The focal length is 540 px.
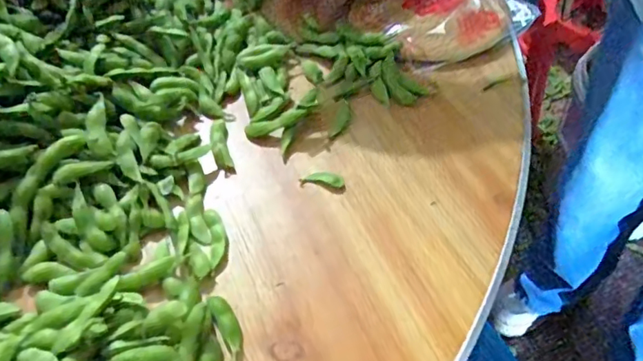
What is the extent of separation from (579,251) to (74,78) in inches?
32.01

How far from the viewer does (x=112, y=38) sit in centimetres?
45.9

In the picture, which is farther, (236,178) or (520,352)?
(520,352)

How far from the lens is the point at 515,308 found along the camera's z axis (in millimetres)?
1069

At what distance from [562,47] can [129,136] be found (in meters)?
1.347

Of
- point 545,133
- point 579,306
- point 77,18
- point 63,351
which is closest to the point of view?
point 63,351

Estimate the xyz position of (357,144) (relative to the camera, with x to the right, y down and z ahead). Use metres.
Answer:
(0.028, -0.028, 0.420)

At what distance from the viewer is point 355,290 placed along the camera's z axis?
341 mm

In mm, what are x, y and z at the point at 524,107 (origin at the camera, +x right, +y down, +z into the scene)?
(168, -61, 443)

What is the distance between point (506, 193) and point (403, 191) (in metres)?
0.073

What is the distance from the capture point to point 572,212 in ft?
2.687

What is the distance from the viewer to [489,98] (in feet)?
1.483

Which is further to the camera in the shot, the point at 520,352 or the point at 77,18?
the point at 520,352

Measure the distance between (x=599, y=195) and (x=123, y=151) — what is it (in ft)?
2.157

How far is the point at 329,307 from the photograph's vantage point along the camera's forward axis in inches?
13.16

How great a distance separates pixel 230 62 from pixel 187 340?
26.1 cm

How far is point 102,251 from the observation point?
0.354 meters

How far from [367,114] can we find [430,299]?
0.547ft

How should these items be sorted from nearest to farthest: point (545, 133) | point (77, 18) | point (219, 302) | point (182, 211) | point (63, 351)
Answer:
point (63, 351) → point (219, 302) → point (182, 211) → point (77, 18) → point (545, 133)

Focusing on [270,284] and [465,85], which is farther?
[465,85]

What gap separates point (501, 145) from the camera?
0.415 m

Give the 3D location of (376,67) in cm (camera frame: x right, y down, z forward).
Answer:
(4.8, -9.8, 46.6)

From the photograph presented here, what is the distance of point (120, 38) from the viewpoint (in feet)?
1.523
